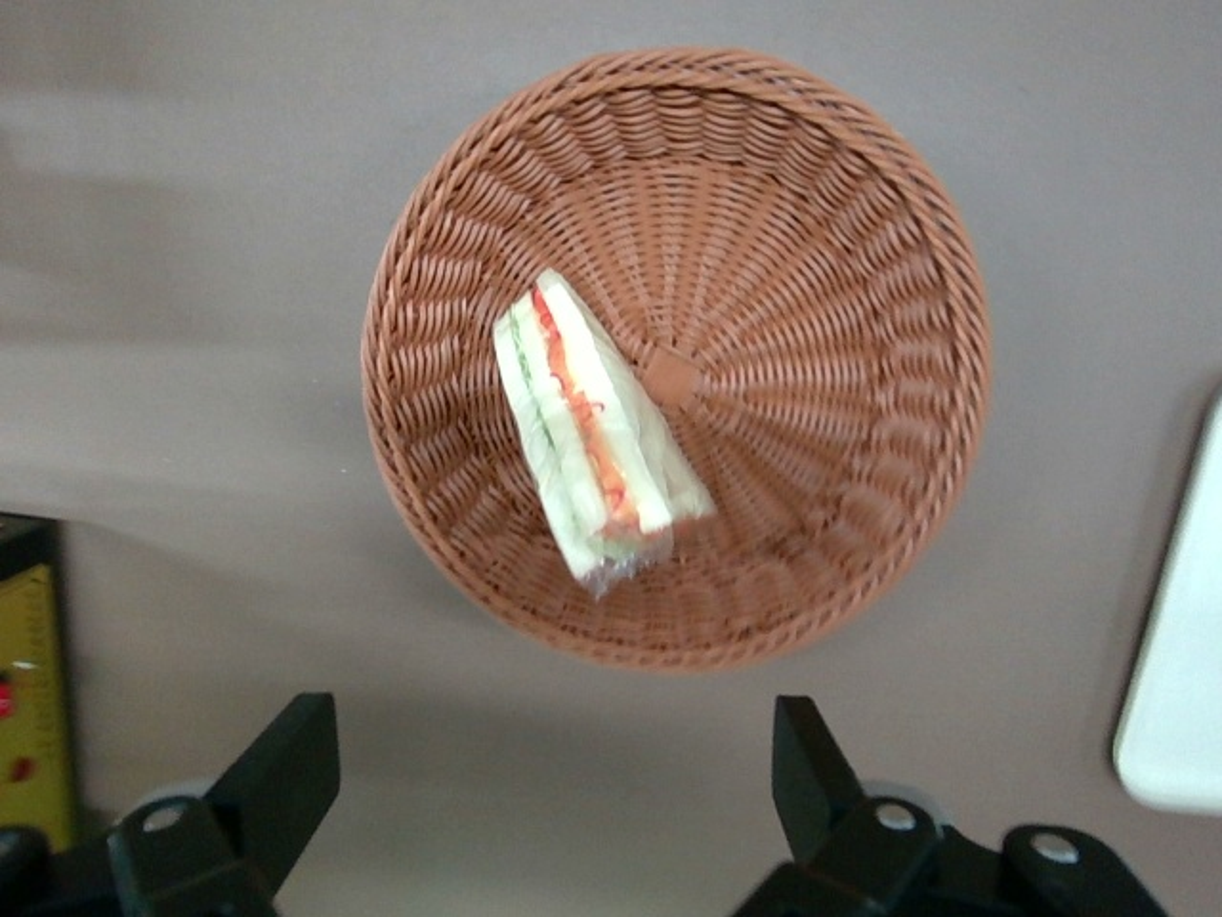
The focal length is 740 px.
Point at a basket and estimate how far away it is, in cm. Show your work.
Position in the image: (860, 230)
Edge pixels: (363, 379), (988, 340)
Apparent size = sqrt((988 - 363)^2 + (379 - 340)^2) = 626 px
Real size: about 28.9 cm
Distance from the camera = focal length * real size / apparent size = 740 * 28.9 / 626 = 34.2 cm
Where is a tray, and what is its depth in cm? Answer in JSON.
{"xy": [1177, 688], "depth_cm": 43.2}
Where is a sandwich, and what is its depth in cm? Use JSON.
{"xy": [594, 449], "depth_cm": 30.6}
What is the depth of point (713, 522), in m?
0.403
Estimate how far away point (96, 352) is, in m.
0.408
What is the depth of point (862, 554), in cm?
37.2
